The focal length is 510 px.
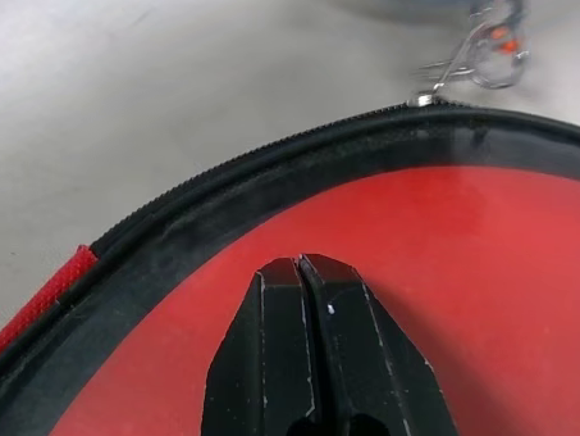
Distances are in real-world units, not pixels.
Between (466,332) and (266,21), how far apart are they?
0.133m

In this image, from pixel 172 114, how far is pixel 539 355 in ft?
0.386

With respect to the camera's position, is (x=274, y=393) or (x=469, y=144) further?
(x=469, y=144)

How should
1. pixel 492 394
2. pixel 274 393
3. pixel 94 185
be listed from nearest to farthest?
pixel 274 393 → pixel 492 394 → pixel 94 185

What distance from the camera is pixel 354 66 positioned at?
0.170 m

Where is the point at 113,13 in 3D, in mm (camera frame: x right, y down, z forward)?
(-68, -79, 188)

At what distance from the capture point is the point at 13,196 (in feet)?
0.450

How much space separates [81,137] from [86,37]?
0.168 feet

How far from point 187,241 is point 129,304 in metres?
0.018

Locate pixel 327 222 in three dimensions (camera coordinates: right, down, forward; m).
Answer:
(0.008, 0.001, 0.113)

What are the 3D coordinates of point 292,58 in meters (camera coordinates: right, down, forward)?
(0.001, -0.054, 0.174)

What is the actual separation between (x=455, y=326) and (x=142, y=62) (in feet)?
0.434

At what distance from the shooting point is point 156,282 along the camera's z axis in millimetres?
103

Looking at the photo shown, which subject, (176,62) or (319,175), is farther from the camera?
(176,62)

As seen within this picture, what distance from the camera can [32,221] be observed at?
13.3cm

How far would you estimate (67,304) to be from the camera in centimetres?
9.8

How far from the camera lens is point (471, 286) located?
10.8cm

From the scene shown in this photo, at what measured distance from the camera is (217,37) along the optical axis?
0.592 ft

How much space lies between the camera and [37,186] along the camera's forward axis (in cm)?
14.0

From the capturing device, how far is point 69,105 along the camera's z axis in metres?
0.158

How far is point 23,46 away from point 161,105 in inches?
2.51

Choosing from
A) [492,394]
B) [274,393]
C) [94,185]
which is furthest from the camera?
[94,185]
